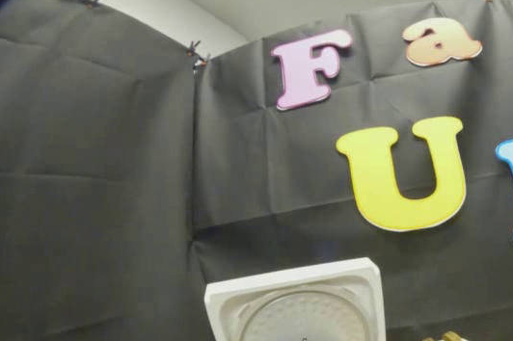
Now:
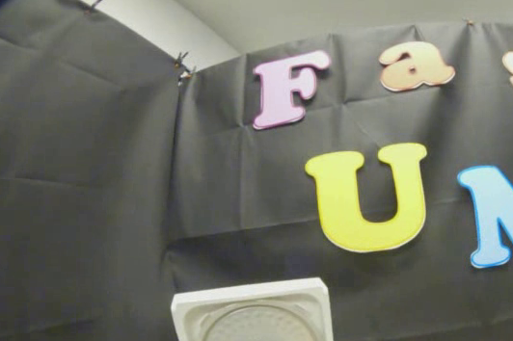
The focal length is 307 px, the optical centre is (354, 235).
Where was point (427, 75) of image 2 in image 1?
[454, 50]
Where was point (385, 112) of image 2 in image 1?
[415, 87]
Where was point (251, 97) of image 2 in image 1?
[272, 79]
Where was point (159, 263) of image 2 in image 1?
[186, 253]
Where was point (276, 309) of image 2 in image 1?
[322, 295]
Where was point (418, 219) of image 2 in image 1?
[458, 194]
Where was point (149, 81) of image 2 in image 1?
[163, 70]
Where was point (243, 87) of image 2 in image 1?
[262, 69]
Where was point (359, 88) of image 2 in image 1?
[384, 64]
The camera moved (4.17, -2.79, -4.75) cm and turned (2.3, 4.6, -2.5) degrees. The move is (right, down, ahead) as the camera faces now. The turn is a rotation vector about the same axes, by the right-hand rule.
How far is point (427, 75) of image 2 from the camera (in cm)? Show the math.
In image 1: (454, 50)
Lens distortion: too large to triangulate
Depth: about 90.8 cm
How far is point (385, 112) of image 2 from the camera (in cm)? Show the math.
In image 1: (415, 87)
Lens distortion: too large to triangulate
Depth: about 92.3 cm
